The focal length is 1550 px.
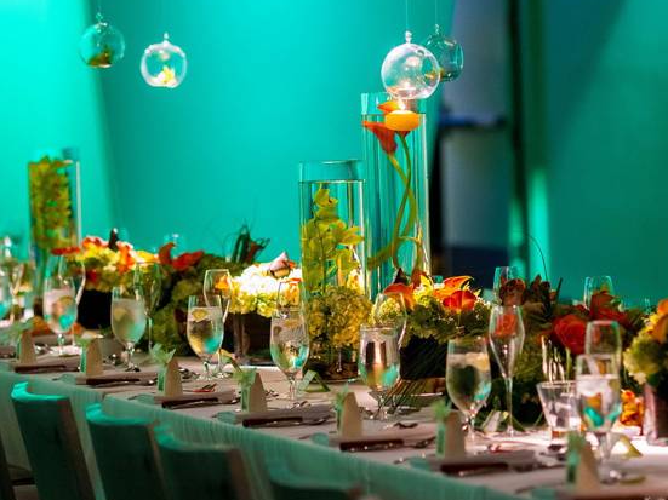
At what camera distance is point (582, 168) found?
491 inches

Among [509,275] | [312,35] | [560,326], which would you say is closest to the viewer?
[560,326]

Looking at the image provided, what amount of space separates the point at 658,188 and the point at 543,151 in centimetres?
150

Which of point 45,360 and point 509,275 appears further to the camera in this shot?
point 45,360

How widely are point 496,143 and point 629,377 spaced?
1390 centimetres

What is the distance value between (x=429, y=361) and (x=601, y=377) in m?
0.97

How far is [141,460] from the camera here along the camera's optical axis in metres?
3.15

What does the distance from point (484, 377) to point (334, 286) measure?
1.27 meters

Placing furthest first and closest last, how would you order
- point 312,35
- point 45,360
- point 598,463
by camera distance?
point 312,35 → point 45,360 → point 598,463

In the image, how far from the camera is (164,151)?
9541 millimetres

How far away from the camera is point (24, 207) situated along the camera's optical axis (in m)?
10.8

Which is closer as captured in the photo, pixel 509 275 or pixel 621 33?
pixel 509 275

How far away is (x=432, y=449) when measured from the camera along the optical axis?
3.07m

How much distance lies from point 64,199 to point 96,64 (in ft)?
1.96

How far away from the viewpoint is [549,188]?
12.9 m

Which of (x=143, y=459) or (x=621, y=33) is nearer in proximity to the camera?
(x=143, y=459)

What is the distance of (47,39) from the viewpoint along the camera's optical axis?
10.8 metres

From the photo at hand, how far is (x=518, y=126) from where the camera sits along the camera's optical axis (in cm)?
1370

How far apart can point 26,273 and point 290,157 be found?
3454 millimetres

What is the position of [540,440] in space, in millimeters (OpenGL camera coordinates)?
(416, -384, -3118)

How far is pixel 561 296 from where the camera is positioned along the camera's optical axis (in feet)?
45.9

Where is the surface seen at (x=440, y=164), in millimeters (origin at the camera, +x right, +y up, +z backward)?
(1170, 944, -16932)

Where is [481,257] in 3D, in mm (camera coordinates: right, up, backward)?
(1624, -80, -16948)
